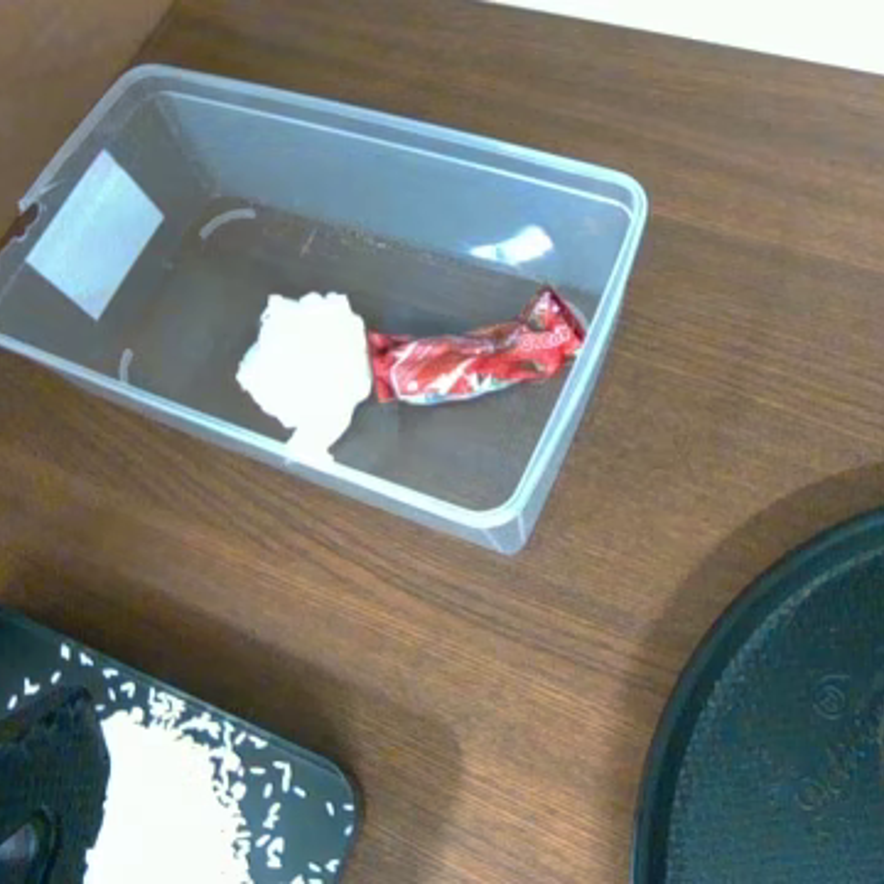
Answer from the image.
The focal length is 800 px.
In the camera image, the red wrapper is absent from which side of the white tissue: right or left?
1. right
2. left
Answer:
2.
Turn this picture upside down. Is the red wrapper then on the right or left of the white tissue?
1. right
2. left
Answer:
2.
